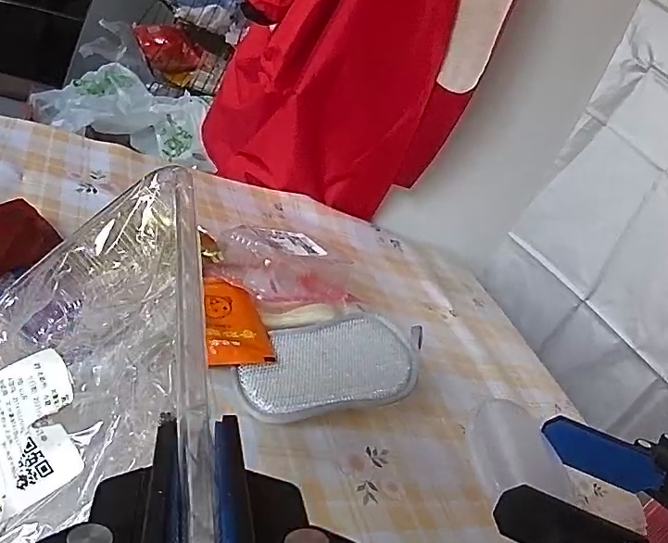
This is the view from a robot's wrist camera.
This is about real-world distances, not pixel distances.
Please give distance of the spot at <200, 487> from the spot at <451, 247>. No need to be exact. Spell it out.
Ninety-seven centimetres.
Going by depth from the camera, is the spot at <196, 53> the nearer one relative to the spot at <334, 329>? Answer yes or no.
No.
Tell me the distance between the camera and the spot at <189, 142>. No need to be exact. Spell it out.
One hundred twenty-six centimetres.
